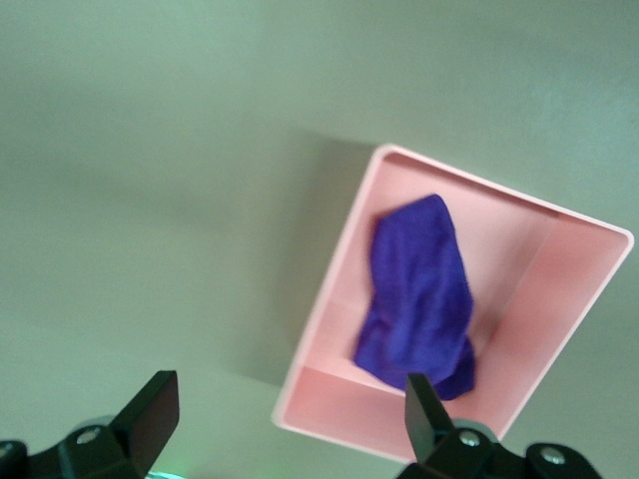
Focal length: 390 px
Is the fingertip distance to the cloth located at column 415, row 324 shorter than 43 cm? Reply YES or NO. YES.
In the wrist image, what vertical offset does the pink bin located at column 540, row 259 have from the end effector's pointing axis, in cm? Up 0.7 cm.
Which way is the pink bin located at column 540, row 259, left or right of the gripper jaws? Right.
Please report the distance between the lens and the pink bin located at column 540, row 259. (Unit: cm) 43.3 cm.
